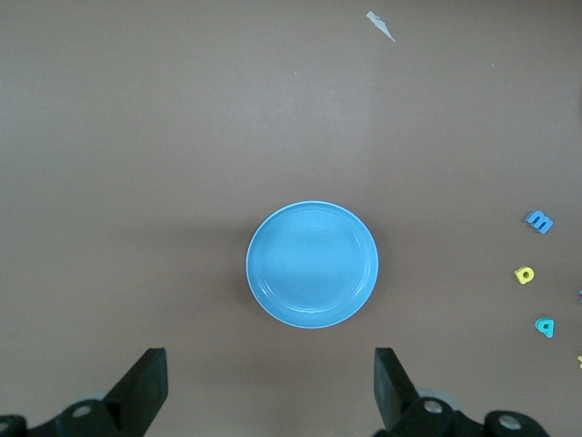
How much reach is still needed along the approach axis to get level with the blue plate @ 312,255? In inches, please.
14.7
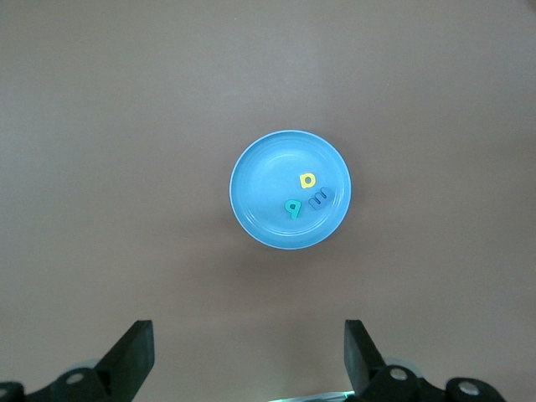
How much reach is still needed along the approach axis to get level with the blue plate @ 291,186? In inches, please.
15.1
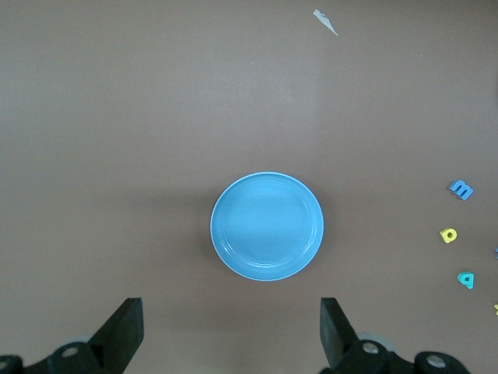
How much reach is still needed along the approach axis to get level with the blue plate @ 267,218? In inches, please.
14.7
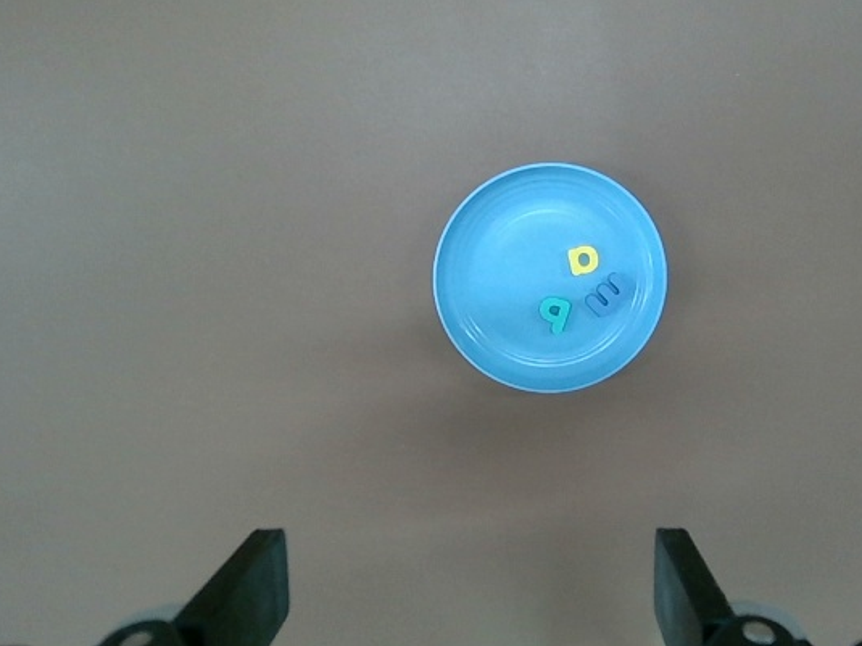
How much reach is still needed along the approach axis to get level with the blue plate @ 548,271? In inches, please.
15.1
